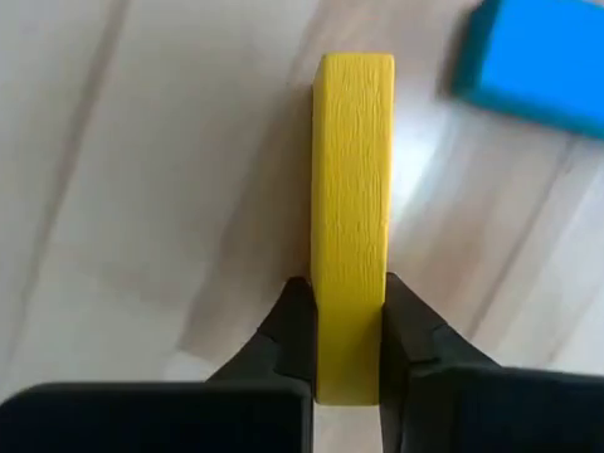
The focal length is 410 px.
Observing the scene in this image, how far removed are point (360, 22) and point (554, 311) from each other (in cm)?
9.9

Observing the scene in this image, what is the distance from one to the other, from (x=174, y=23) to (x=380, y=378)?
9.8 cm

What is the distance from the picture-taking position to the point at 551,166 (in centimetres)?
11.6

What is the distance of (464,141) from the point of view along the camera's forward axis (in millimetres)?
113

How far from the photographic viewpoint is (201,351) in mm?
118

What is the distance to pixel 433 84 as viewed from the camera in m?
0.110

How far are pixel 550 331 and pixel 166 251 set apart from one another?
0.115 m

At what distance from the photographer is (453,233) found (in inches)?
4.61

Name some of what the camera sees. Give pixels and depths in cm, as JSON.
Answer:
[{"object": "blue block", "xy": [583, 76], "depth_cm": 9.8}, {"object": "yellow block", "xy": [352, 215], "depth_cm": 8.5}]

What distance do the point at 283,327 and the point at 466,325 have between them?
0.227ft

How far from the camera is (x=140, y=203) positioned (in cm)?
11.1

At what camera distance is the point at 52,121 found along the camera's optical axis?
0.106 metres

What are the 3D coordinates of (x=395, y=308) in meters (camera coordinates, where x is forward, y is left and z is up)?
(0.084, -0.019, -0.017)

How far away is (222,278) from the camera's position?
11.5 centimetres

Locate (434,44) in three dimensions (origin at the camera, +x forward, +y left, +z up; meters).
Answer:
(0.109, -0.035, 0.048)
